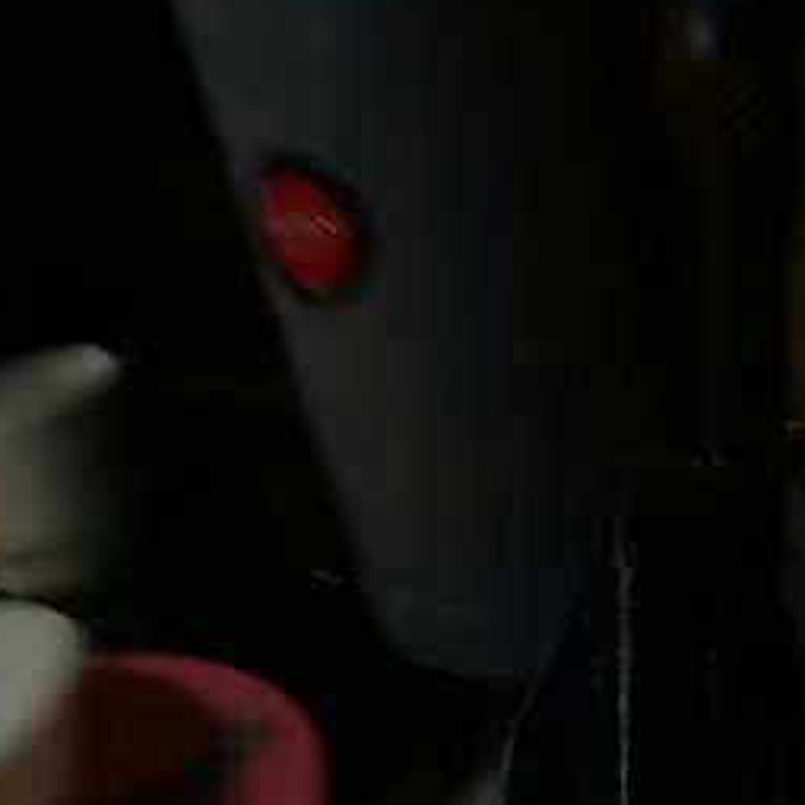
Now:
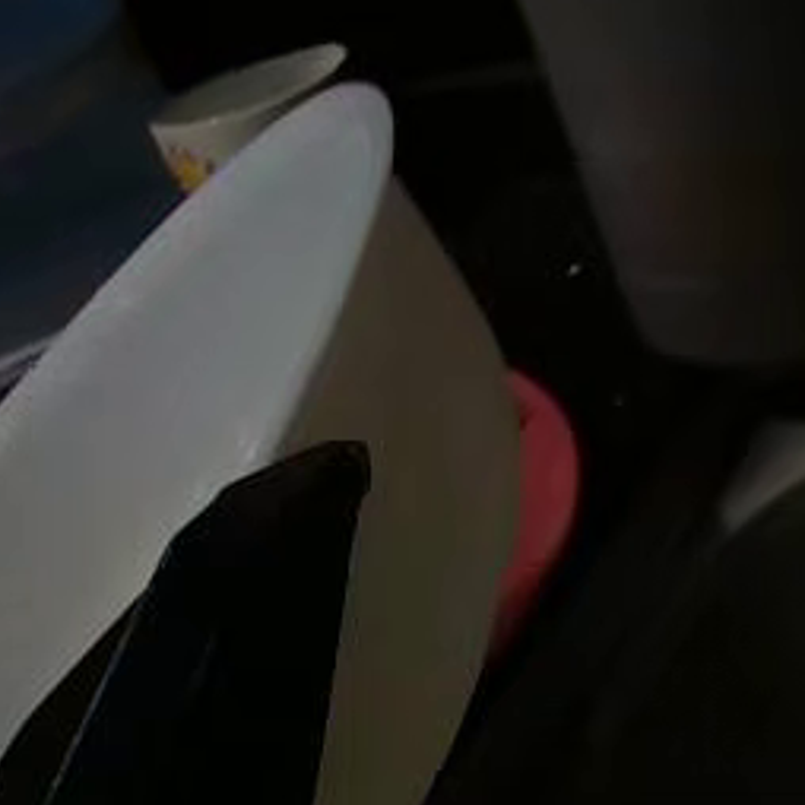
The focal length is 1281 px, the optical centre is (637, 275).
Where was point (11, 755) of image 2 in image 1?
on the gripper
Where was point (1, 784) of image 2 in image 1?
on the gripper
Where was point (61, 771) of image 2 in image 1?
on the gripper
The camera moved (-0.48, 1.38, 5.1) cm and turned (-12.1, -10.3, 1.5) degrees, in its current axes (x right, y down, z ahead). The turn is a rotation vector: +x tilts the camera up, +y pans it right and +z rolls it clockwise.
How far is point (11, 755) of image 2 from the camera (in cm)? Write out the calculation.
Same point in image 1: it moves with the camera, so can't triangulate
Depth ≈ 6.9 cm
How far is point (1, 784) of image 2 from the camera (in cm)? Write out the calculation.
Same point in image 1: it moves with the camera, so can't triangulate
Depth ≈ 6.7 cm
